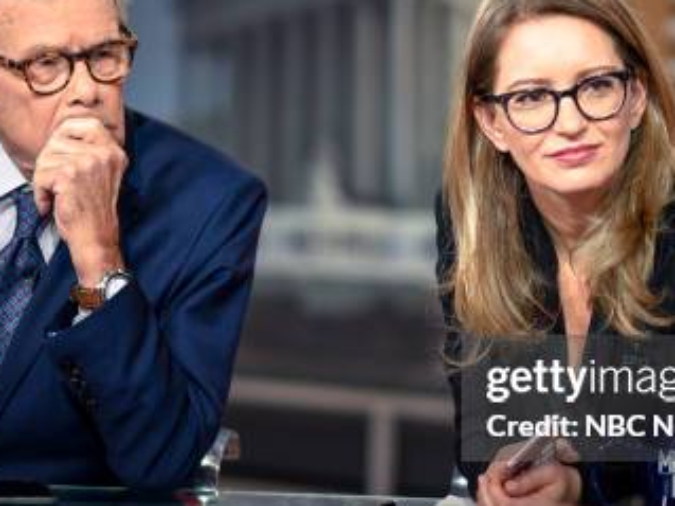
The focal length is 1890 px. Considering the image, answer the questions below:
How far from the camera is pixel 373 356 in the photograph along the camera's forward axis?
677 centimetres

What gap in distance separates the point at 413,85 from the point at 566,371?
4073 mm

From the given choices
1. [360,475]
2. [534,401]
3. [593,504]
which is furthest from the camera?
[360,475]

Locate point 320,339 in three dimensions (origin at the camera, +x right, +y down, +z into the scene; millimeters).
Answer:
(-62, 316, 6879)

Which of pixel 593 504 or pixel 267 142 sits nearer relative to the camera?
pixel 593 504

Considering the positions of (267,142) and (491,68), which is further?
(267,142)

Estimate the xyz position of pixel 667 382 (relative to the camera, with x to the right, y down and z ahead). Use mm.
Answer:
(432, 169, 2473)

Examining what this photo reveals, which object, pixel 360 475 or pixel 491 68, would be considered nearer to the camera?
pixel 491 68

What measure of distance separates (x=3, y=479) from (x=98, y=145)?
19.1 inches

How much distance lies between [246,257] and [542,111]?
47cm

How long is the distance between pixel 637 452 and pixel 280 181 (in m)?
4.82

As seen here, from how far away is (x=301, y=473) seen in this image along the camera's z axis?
6.96 m

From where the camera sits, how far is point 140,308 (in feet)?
8.19

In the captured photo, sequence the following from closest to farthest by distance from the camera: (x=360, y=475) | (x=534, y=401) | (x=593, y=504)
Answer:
(x=593, y=504), (x=534, y=401), (x=360, y=475)

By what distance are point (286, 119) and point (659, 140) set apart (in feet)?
14.2

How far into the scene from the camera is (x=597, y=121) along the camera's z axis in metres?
2.57

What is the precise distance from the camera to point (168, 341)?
2.61 meters

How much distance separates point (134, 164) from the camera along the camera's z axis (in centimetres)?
277

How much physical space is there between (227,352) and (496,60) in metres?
0.56

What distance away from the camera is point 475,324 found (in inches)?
102

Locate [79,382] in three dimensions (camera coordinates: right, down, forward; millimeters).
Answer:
(-347, 173, 2538)

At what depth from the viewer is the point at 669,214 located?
2631mm

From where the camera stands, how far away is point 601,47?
2.61 metres
